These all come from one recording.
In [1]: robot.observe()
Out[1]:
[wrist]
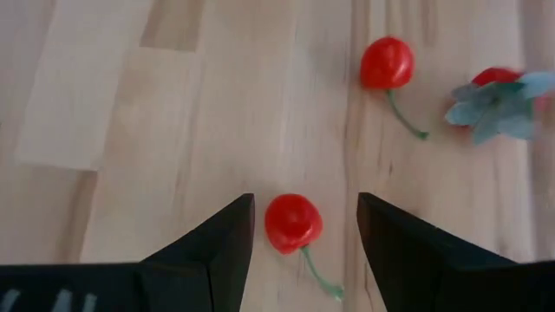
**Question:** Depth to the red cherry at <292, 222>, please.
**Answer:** About 0.115 metres.

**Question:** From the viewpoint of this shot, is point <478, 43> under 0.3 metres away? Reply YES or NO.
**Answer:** YES.

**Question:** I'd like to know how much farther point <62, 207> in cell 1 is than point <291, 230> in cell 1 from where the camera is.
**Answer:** About 0.025 metres.

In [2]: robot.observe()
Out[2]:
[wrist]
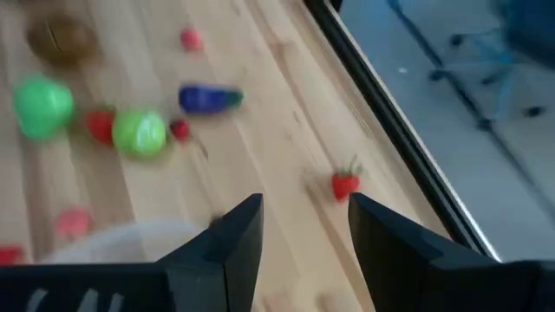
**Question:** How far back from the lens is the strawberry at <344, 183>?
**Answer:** About 0.325 metres.

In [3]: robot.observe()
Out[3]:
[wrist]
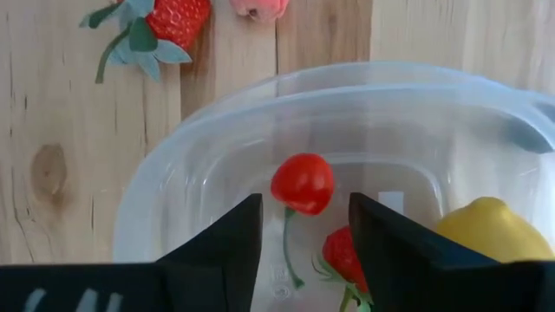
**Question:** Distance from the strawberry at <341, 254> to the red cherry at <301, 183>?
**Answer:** About 0.040 metres.

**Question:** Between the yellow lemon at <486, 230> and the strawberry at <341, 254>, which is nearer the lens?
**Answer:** The yellow lemon.

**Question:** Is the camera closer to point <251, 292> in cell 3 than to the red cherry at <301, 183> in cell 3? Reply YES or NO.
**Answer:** YES.

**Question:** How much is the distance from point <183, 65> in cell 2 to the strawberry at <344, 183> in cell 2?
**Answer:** About 0.264 metres.

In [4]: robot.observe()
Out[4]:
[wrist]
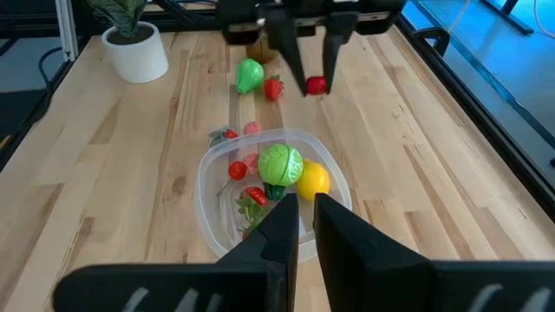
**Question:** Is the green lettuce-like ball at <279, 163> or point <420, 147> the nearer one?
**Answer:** The green lettuce-like ball at <279, 163>.

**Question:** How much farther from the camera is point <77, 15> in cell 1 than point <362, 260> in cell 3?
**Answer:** 0.063 metres.

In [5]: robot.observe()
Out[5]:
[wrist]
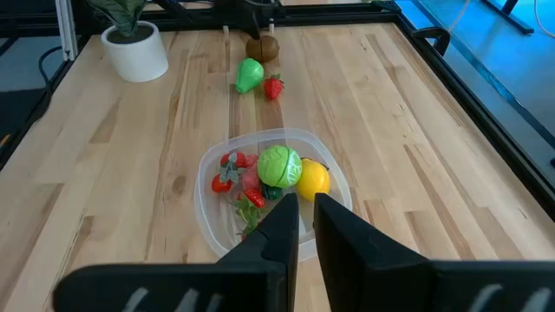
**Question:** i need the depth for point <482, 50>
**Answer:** About 2.767 metres.

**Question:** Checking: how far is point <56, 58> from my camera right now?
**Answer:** About 0.614 metres.

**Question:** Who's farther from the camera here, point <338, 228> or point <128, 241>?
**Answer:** Point <128, 241>.

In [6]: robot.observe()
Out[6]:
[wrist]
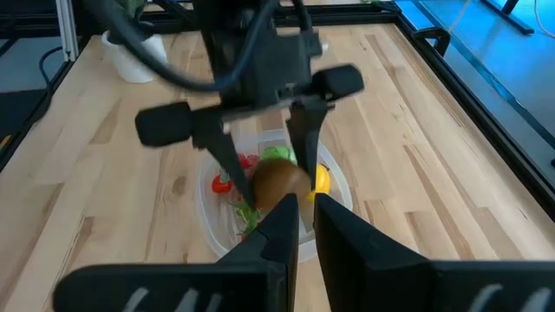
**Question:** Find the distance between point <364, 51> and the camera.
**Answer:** About 0.646 metres.

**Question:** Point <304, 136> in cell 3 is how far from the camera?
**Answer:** About 0.134 metres.

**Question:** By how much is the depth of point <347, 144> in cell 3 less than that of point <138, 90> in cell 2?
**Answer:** 0.218 metres.

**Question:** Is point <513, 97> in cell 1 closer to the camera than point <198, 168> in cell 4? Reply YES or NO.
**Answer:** YES.

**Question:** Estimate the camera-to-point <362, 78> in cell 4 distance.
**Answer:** About 0.571 metres.

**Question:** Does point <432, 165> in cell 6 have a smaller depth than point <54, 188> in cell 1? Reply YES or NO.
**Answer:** NO.

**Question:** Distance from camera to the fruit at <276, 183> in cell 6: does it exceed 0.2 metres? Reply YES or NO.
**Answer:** YES.

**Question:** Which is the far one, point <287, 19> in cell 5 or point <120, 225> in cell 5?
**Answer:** Point <287, 19> in cell 5.

